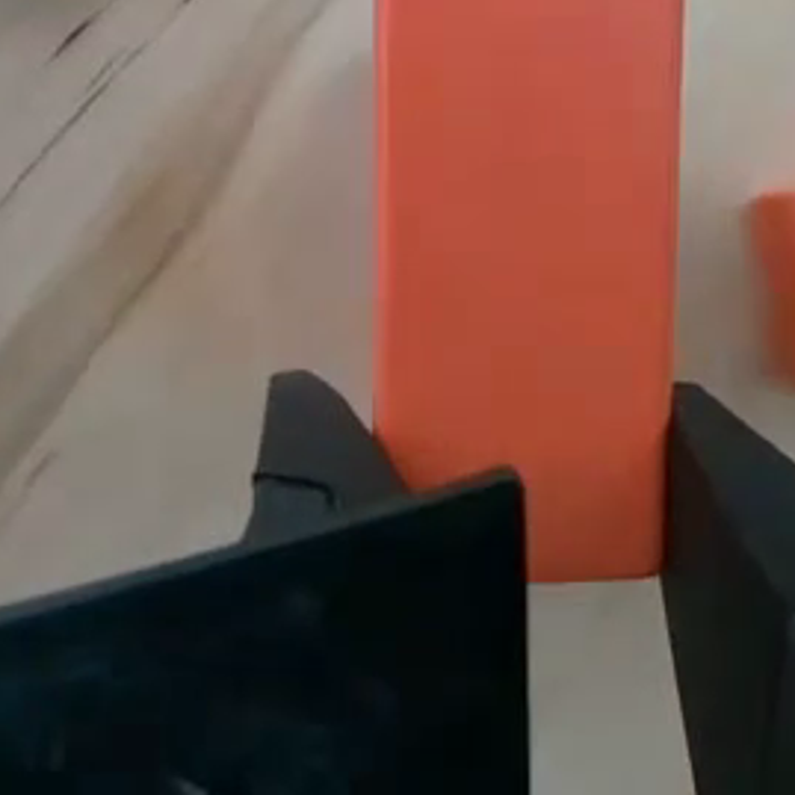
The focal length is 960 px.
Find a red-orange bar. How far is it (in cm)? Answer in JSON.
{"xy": [527, 45], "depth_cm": 9.1}
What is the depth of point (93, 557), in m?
0.120
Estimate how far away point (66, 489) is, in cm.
11.9
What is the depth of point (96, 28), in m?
0.120
